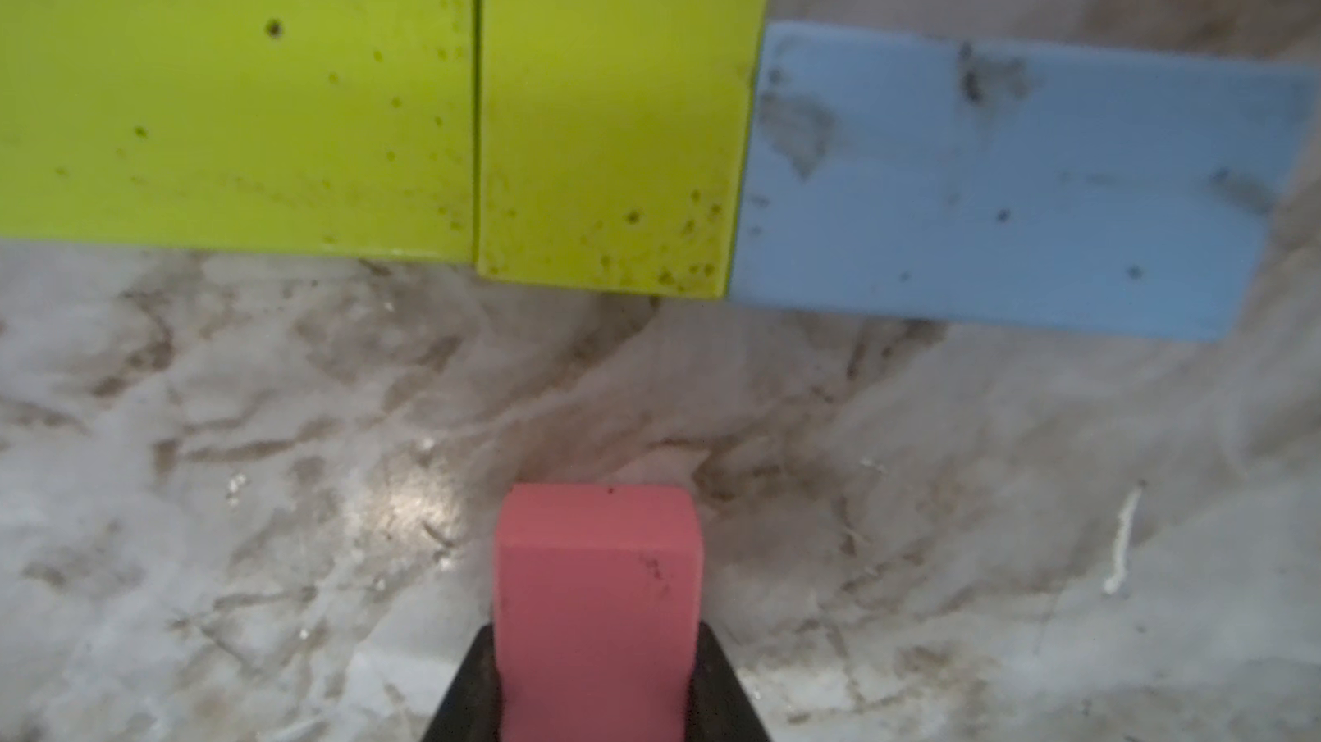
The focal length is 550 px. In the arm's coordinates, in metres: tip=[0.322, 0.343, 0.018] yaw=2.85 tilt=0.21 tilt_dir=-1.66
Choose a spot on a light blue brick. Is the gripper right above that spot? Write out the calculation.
Light blue brick: pixel (1012, 184)
Going straight down, the gripper lands at: (599, 655)
Gap right in the picture: about 0.046 m
Gap up in the picture: about 0.073 m
Picture right, in the arm's axes = (cos(yaw), sin(yaw)) = (cos(2.85), sin(2.85)) = (-0.958, 0.287)
Picture up, in the arm's axes = (-sin(yaw), cos(yaw)) = (-0.287, -0.958)
Move = gap right * picture right + gap up * picture up = 0.046 * (-0.958, 0.287) + 0.073 * (-0.287, -0.958) = (-0.065, -0.057) m
Goal = tip + move = (0.322, 0.343) + (-0.065, -0.057) = (0.257, 0.286) m
Length of the move = sqrt((-0.065)^2 + (-0.057)^2) = 0.086 m
Lined up (within 0.02 m)? 0.086 >= 0.02, so no
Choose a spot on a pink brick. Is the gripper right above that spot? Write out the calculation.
Pink brick: pixel (596, 602)
Going straight down, the gripper lands at: (599, 655)
Gap right in the picture: about 0.000 m
Gap up in the picture: about 0.023 m
Picture right, in the arm's axes = (cos(yaw), sin(yaw)) = (cos(2.85), sin(2.85)) = (-0.958, 0.287)
Picture up, in the arm's axes = (-sin(yaw), cos(yaw)) = (-0.287, -0.958)
Move = gap right * picture right + gap up * picture up = 0.000 * (-0.958, 0.287) + 0.023 * (-0.287, -0.958) = (-0.007, -0.022) m
Goal = tip + move = (0.322, 0.343) + (-0.007, -0.022) = (0.315, 0.321) m
Length of the move = sqrt((-0.007)^2 + (-0.022)^2) = 0.023 m
Lined up (within 0.02 m)? 0.023 >= 0.02, so no
